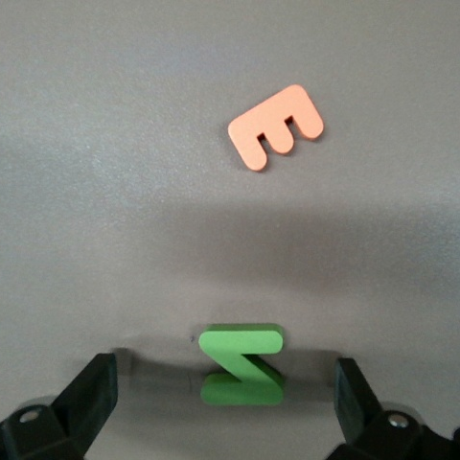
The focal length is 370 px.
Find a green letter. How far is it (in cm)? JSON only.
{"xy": [251, 383], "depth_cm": 14.3}
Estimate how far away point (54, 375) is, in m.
0.153
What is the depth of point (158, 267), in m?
0.148
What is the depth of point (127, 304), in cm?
14.9
